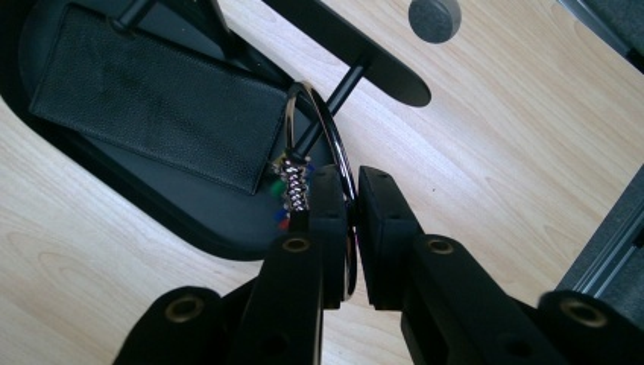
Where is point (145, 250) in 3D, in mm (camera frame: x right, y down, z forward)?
(-153, 59, 285)

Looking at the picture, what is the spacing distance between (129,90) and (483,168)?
1.027 ft

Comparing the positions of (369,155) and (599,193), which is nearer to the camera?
(369,155)

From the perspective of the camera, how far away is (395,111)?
30.0cm

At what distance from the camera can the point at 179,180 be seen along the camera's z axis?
28.5 cm

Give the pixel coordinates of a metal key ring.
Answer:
[333,152]

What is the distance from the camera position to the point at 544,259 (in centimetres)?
31.6

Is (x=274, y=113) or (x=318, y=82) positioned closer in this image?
(x=274, y=113)

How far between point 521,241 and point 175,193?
322 millimetres

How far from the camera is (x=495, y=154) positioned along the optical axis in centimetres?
30.9

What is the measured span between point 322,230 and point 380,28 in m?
0.27

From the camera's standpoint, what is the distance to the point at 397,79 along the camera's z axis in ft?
0.35

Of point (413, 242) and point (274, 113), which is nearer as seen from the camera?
point (413, 242)

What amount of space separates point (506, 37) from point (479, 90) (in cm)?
5.7

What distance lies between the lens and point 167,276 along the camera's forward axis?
11.28 inches

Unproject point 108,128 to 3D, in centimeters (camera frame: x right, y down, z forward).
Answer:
(-16.8, -4.2, 25.9)

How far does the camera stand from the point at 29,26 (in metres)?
0.27

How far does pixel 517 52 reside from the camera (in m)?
0.31
